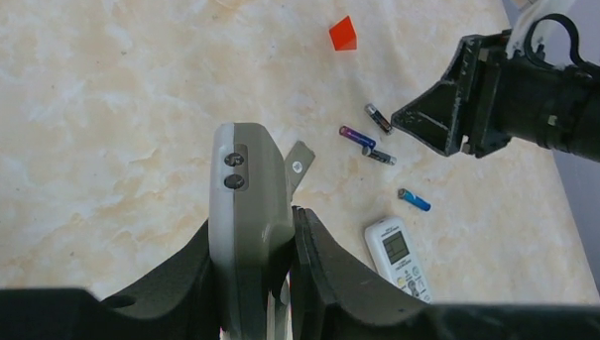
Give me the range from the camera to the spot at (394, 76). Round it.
About 53 centimetres
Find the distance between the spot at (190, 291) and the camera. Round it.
About 8 centimetres
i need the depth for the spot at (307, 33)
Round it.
About 47 centimetres
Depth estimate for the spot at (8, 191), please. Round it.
About 27 centimetres
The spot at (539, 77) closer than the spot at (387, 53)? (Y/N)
Y
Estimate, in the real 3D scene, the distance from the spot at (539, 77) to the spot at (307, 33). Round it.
About 23 centimetres
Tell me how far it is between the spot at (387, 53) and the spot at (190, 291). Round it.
About 50 centimetres
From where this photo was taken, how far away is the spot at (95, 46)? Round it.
About 33 centimetres
